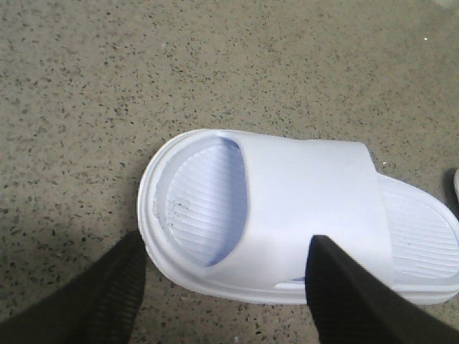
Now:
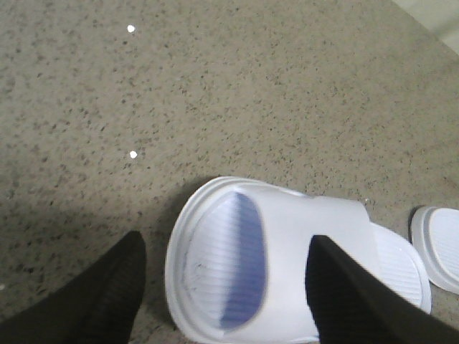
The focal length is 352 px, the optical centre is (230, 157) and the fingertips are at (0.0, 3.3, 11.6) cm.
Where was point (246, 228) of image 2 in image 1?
[234, 175]
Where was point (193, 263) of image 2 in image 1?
[170, 200]
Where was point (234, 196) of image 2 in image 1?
[221, 143]
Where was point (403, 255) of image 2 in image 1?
[431, 213]
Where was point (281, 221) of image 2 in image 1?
[265, 157]
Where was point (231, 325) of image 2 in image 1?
[213, 262]
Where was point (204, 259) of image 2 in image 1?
[185, 200]
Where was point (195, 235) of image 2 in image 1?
[173, 173]
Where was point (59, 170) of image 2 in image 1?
[39, 121]
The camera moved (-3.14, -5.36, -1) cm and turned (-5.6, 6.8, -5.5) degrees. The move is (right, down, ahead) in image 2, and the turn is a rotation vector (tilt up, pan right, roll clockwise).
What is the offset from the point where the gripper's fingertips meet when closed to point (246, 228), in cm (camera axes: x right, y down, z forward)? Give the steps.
Match in image 1: (234, 175)
Lens distortion: small
Corrected for the turn = (234, 175) rotated by (5.6, -6.8, 5.5) degrees = (192, 139)
Parallax in y = 139 - 228 = -89 px
Pixels from centre = 139 - 157 = -18 px
Depth = (focal length × move down - pixels from centre × move ahead) / parallax = (352 × (-5.36) - (-18) × (-1)) / (-89) = (-1886.72 - 18) / (-89) = -1904.72 / (-89) = 21.4 cm
Right of the camera = (x - centre x) × depth / focal length = (246 - 230) × 21.4 / 352 = 1.0 cm
Down from the camera = (y - centre y) × depth / focal length = (228 - 157) × 21.4 / 352 = 4.3 cm
Offset = (right, down, depth) - fingertips = (1.0, 4.3, 21.4) - (0.0, 3.3, 11.6) = (1.0, 1.0, 9.8) cm
If I closed now, would that point be between the fingertips? no
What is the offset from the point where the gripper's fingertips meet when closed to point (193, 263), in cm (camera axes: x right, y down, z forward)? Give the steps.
Match in image 1: (170, 200)
Lens distortion: small
Corrected for the turn = (170, 200) rotated by (5.6, -6.8, 5.5) degrees = (124, 158)
Parallax in y = 158 - 263 = -105 px
Pixels from centre = 158 - 157 = 1 px
Depth = (focal length × move down - pixels from centre × move ahead) / parallax = (352 × (-5.36) - 1 × (-1)) / (-105) = (-1886.72 - (-1)) / (-105) = -1885.72 / (-105) = 18.0 cm
Right of the camera = (x - centre x) × depth / focal length = (193 - 230) × 18.0 / 352 = -1.9 cm
Down from the camera = (y - centre y) × depth / focal length = (263 - 157) × 18.0 / 352 = 5.4 cm
Offset = (right, down, depth) - fingertips = (-1.9, 5.4, 18.0) - (0.0, 3.3, 11.6) = (-1.9, 2.1, 6.4) cm
If I closed now, would that point be between the fingertips? no
